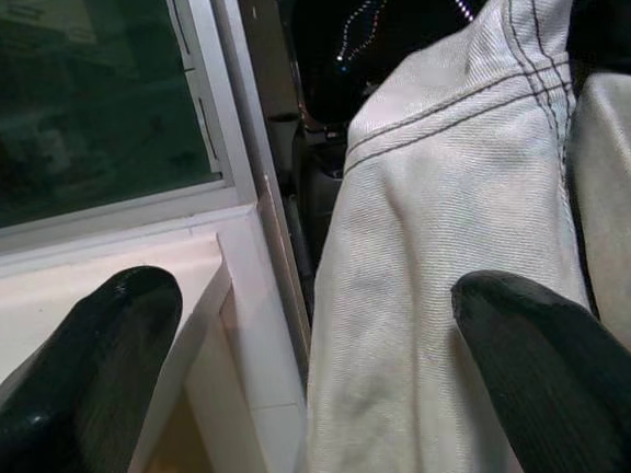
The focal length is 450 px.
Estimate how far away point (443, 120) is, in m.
0.117
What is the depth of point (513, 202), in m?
0.110
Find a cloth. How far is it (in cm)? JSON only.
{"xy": [600, 136], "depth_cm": 10.8}
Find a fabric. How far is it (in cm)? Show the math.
Pixel: (451, 193)
Edges: (328, 239), (575, 247)
Size in pixels = sqrt((575 - 328)^2 + (247 - 239)^2) = 247 px
True size ≈ 6.5 cm
Distance from the camera = focal length * true size / size in pixels = 450 * 6.5 / 247 = 11.8 cm
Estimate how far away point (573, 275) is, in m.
0.109
